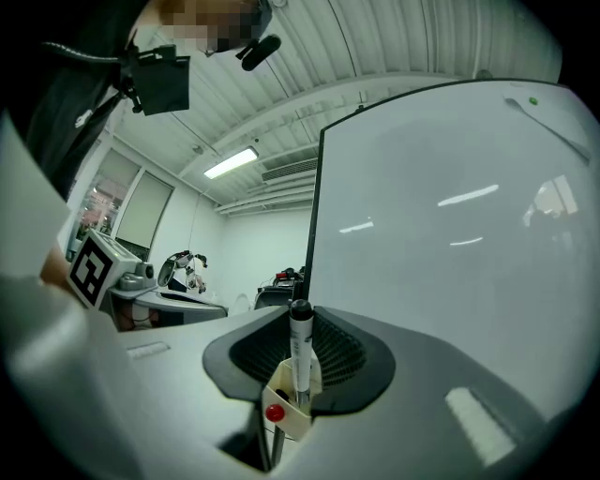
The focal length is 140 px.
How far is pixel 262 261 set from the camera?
9.513 feet

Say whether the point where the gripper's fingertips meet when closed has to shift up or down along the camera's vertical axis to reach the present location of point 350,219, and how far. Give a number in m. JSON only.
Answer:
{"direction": "up", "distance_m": 0.092}

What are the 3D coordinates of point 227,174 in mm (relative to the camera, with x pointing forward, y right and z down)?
(2574, -1518, -1290)

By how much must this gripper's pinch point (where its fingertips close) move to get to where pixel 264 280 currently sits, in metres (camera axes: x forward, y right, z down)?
(2.623, -0.723, 0.826)

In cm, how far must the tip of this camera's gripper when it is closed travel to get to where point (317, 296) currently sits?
20.7

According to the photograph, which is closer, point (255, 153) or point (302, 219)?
point (255, 153)

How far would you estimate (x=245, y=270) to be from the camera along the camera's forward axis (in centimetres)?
303.2

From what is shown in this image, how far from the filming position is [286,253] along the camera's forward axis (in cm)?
269.8

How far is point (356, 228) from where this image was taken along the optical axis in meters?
0.28

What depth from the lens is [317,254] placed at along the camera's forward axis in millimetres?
329

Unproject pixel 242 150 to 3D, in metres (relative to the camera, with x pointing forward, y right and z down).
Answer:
(1.649, -0.792, -1.176)

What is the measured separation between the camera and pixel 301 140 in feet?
5.54

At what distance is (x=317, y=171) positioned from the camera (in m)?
0.43

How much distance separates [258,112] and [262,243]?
2.39m

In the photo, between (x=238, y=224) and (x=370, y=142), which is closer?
(x=370, y=142)

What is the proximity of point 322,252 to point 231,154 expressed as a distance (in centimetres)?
255.3

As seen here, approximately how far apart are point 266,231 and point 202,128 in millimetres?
2259

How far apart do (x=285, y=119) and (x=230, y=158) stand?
0.96 meters

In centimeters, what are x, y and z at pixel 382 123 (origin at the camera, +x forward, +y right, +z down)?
(30.5, 23.6, -32.9)

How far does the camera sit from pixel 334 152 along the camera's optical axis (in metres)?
0.40

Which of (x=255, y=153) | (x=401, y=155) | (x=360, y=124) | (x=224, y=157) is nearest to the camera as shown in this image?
(x=401, y=155)

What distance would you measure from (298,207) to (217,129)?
6.377 ft

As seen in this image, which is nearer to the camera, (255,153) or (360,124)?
(360,124)

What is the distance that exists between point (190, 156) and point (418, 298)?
11.183 feet

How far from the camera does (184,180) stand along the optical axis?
8.604 feet

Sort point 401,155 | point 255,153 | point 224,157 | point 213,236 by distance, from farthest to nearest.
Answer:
point 213,236 → point 224,157 → point 255,153 → point 401,155

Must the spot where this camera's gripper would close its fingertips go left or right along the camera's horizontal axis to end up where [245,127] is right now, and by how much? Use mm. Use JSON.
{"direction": "left", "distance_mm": 669}
